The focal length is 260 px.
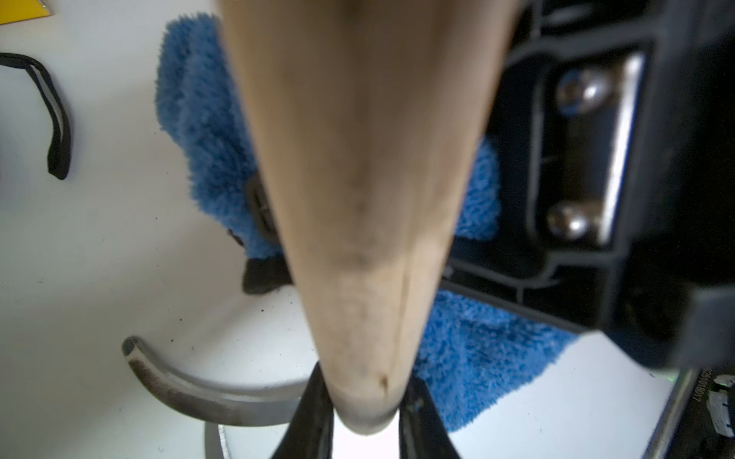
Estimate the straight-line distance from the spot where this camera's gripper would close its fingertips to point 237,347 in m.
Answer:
0.124

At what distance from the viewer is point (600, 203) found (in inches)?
2.06

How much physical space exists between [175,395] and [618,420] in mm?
365

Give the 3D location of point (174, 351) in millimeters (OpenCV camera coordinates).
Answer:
(-126, 75, 169)

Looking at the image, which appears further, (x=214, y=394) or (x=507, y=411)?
(x=507, y=411)

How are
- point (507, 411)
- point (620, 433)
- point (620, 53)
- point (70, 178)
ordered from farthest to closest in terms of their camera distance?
point (620, 433) → point (507, 411) → point (70, 178) → point (620, 53)

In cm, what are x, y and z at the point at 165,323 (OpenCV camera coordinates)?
(-13.3, 5.9, 17.1)

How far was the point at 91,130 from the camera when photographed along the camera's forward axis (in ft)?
0.606

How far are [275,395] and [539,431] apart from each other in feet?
0.716

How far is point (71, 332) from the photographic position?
0.158m

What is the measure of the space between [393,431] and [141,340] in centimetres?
18.4

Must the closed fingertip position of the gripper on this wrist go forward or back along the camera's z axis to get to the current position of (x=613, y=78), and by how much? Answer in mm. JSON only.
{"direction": "back", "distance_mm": 49}

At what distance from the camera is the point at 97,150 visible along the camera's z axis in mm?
183

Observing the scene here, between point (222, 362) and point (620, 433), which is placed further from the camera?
point (620, 433)

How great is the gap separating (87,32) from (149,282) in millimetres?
192

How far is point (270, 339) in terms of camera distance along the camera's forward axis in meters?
0.183

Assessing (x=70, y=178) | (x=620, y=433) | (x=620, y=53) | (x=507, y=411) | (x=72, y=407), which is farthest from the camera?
(x=620, y=433)

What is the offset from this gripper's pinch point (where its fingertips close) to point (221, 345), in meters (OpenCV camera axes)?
(-0.099, 0.024, 0.080)

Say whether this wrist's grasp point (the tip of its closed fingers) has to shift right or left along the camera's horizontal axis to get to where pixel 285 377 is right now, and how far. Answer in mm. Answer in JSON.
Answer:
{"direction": "left", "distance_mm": 57}

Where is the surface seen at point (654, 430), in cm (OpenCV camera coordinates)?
(27.1, 17.8, 24.2)

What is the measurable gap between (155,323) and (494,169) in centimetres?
21.3

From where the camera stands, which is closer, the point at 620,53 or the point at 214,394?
the point at 620,53

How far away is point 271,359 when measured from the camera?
7.10 inches

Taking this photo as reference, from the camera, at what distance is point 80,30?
198 mm

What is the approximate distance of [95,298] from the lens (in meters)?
0.165

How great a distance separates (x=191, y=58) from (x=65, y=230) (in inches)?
7.14

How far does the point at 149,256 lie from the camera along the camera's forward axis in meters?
0.177
